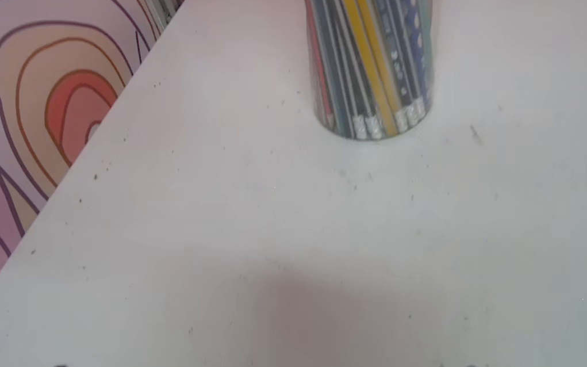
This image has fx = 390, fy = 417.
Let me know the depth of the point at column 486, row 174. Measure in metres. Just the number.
0.234

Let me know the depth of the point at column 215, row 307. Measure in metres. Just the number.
0.215

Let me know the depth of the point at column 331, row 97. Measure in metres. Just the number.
0.255

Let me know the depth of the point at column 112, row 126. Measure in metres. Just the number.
0.329

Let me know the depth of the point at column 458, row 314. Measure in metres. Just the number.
0.192

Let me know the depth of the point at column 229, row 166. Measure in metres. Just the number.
0.274

